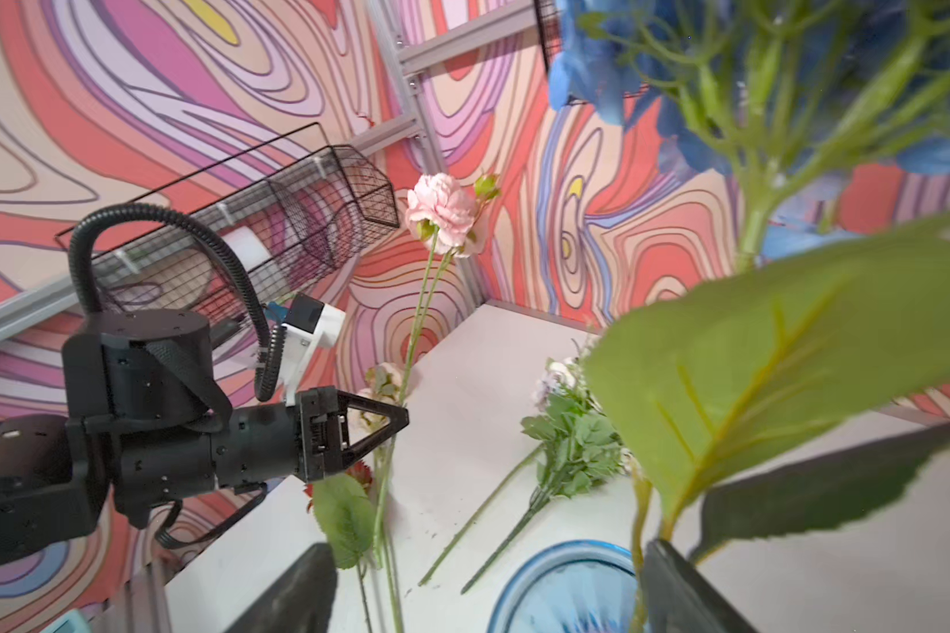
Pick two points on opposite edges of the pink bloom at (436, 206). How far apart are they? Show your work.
True size ≈ 6.5 cm
Edges: (414, 188), (468, 232)
Size in the image = √((468 − 414)² + (232 − 188)²) = 70 px
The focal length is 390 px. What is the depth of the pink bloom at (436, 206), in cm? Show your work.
Depth = focal length × true size / size in the image = 390 × 6.5 / 70 = 36.2 cm
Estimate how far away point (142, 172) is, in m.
0.501
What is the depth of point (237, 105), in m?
0.553
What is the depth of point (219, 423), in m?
0.278
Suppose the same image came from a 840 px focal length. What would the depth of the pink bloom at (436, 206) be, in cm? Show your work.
Depth = focal length × true size / size in the image = 840 × 6.5 / 70 = 78.0 cm
